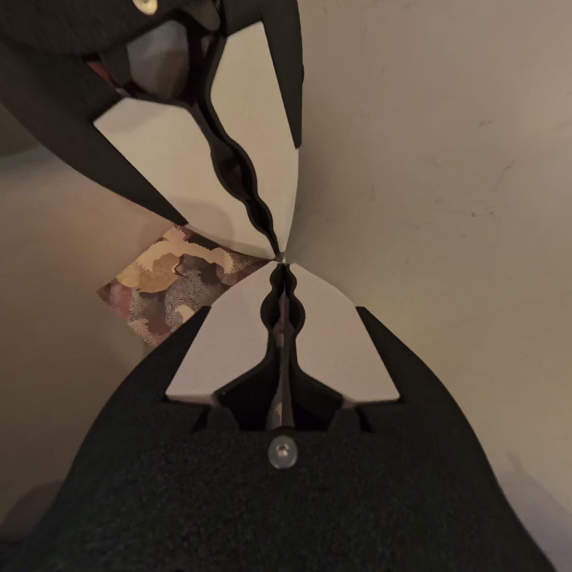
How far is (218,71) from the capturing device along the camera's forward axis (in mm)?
79

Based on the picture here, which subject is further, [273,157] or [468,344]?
[468,344]

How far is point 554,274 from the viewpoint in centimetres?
14.6

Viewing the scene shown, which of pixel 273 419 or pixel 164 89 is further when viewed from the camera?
pixel 273 419

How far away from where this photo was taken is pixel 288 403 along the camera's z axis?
0.483ft

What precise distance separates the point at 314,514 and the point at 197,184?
10.2 centimetres

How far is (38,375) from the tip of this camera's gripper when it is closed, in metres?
0.167

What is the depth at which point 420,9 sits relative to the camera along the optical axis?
149 millimetres

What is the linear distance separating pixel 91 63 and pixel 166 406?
10.0cm

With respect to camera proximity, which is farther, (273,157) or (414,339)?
(414,339)

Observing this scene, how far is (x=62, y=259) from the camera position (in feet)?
0.494

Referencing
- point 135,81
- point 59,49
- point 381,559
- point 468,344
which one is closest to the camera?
point 381,559

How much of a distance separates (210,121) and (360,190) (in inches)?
3.75

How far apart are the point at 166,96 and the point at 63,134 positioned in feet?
0.142

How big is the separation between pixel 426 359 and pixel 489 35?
203 mm

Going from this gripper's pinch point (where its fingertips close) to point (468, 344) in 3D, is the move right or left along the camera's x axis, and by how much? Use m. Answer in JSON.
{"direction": "right", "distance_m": 0.111}

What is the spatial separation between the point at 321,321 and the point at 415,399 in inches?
1.42

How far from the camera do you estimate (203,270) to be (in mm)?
149

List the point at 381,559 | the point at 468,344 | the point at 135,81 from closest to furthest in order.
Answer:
the point at 381,559 → the point at 135,81 → the point at 468,344

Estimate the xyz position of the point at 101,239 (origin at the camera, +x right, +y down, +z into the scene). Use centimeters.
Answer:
(-11.6, -2.9, 15.0)

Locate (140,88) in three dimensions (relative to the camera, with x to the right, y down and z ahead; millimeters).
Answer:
(-52, -70, 85)

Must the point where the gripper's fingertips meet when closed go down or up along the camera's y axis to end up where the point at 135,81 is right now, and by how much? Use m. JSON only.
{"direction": "up", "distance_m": 0.060}

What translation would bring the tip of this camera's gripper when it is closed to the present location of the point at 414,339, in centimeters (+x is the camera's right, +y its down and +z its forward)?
(7.9, 4.3, 0.4)

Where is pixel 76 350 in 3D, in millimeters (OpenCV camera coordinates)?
(-130, 40, 149)

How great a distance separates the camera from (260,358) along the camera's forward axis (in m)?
0.073

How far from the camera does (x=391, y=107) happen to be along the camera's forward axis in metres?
0.149

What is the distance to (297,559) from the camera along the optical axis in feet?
0.122
